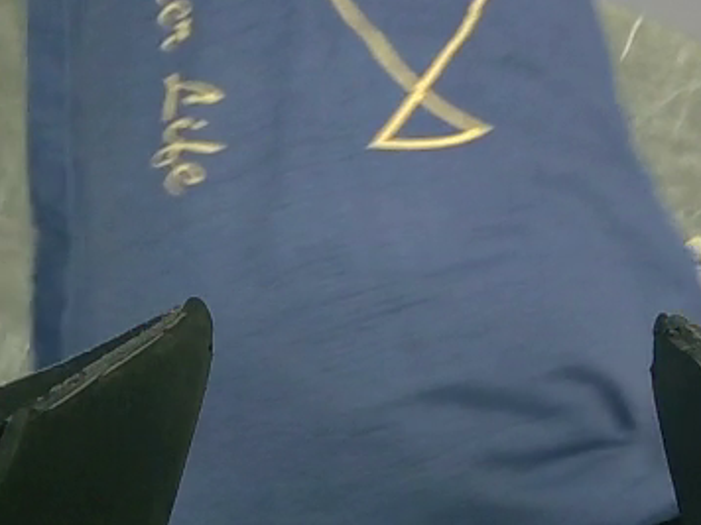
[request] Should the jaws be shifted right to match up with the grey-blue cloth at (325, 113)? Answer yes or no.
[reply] No.
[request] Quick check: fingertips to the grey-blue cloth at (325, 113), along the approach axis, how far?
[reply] ~157mm.
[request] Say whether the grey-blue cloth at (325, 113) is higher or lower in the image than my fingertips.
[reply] Higher.
